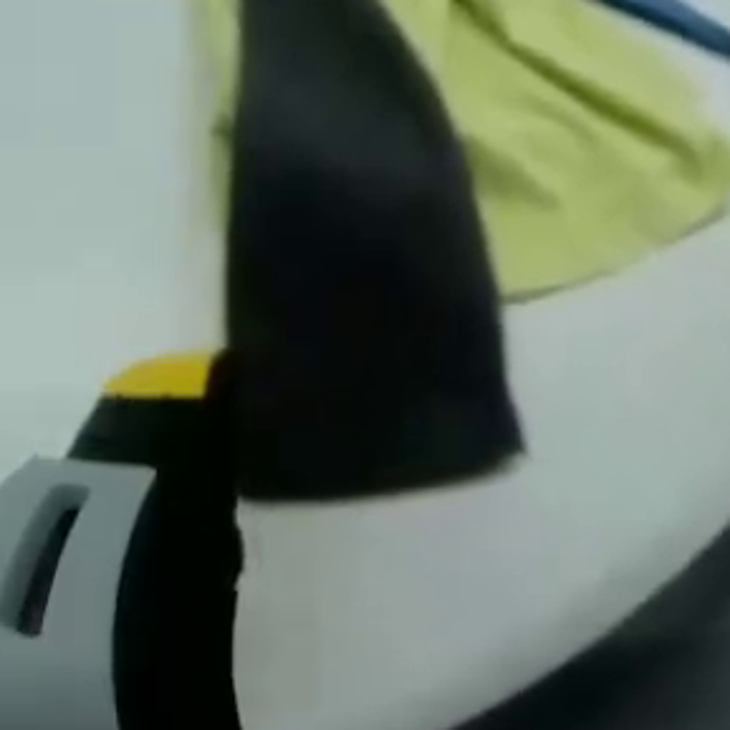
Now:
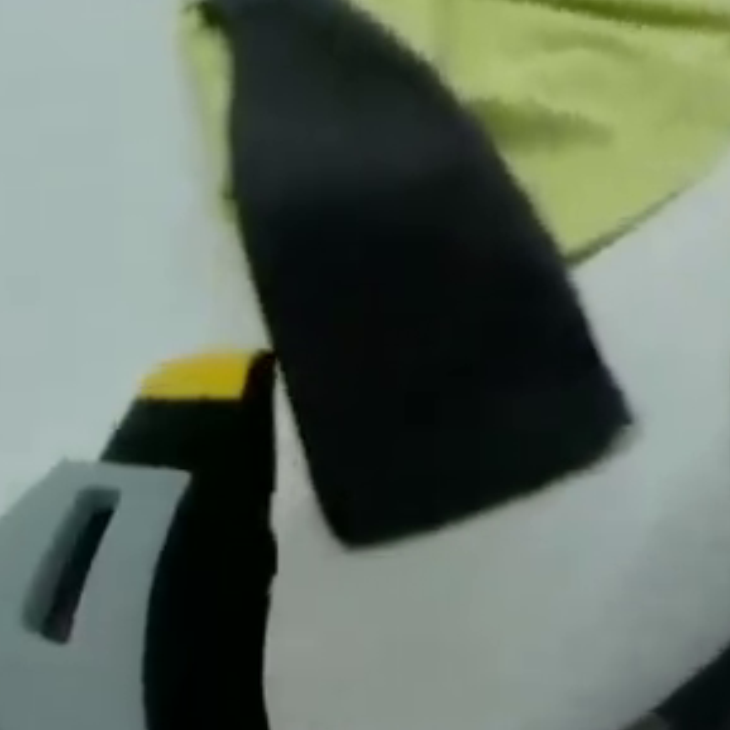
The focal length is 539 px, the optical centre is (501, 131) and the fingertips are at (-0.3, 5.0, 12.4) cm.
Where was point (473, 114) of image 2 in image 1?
[462, 146]
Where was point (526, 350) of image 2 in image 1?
[454, 366]
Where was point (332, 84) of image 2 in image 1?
[348, 69]
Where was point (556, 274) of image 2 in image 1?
[491, 308]
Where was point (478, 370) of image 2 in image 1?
[411, 370]
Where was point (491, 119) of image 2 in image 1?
[472, 156]
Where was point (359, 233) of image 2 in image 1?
[342, 218]
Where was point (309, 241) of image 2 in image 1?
[290, 211]
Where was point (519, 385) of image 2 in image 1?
[441, 393]
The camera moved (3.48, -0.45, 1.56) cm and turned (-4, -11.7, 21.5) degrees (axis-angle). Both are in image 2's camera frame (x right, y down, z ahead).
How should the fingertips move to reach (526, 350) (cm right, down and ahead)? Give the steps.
In image 1: (454, 366)
Lens distortion: large, but it mostly cancels out here
With the camera's turn undone = (454, 366) rotated by (4, 11.7, -21.5) degrees = (644, 308)
Parallax in x = 644 - 526 = 118 px
Pixels from centre = 644 - 501 = 143 px
Depth = (focal length · move right - pixels from centre · move ahead) / parallax = (539 · 3.48 - 143 · 1.56) / 118 = (1875.72 - 223.08) / 118 = 1652.64 / 118 = 14.0 cm
Right of the camera ≈ 0.7 cm
Down from the camera ≈ 6.1 cm
From the fingertips = (right, down, depth) - fingertips = (0.7, 6.1, 14.0) - (-0.3, 5.0, 12.4) = (1.0, 1.1, 1.6) cm
Would closing now pinch that exact spot? no
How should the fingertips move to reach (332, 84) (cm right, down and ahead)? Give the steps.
In image 1: (348, 69)
Lens distortion: small
With the camera's turn undone = (348, 69) rotated by (4, 11.7, -21.5) degrees = (440, 73)
Parallax in x = 440 - 332 = 108 px
Pixels from centre = 440 - 501 = -61 px
Depth = (focal length · move right - pixels from centre · move ahead) / parallax = (539 · 3.48 - (-61) · 1.56) / 108 = (1875.72 - (-95.16)) / 108 = 1970.88 / 108 = 18.2 cm
Right of the camera ≈ -6.0 cm
Down from the camera ≈ -1.6 cm
From the fingertips = (right, down, depth) - fingertips = (-6.0, -1.6, 18.2) - (-0.3, 5.0, 12.4) = (-5.7, -6.6, 5.8) cm
Would closing now pinch that exact spot? no
